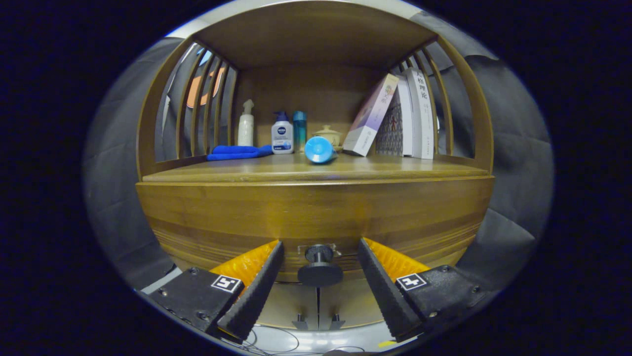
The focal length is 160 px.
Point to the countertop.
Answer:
[247, 170]

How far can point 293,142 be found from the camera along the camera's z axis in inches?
17.79

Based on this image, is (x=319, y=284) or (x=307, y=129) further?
(x=307, y=129)

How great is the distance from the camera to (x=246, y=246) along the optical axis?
140mm

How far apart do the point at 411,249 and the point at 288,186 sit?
0.168 meters

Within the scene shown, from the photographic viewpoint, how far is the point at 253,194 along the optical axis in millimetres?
126

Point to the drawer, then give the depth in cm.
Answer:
[316, 212], 13.3 cm

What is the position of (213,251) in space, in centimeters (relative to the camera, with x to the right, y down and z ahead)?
(-13.2, 10.2, 14.3)

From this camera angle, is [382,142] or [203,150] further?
[382,142]

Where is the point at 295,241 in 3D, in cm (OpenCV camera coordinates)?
(-2.4, 6.7, 14.0)

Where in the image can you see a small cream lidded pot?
[328,134]

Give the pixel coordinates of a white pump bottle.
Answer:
(282, 134)

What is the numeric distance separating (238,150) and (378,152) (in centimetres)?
38.1

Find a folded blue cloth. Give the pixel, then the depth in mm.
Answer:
[237,152], 335 mm

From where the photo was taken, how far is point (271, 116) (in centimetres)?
45.9

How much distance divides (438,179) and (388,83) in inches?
10.98

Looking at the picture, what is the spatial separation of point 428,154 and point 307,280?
34.1 cm

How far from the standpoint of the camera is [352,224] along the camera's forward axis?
13.8cm

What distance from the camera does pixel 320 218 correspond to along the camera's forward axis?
134 mm

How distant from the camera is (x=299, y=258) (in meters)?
0.145

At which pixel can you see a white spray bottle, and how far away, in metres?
[245,124], 0.415 metres

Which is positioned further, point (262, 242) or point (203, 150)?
point (203, 150)

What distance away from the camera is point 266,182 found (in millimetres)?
127
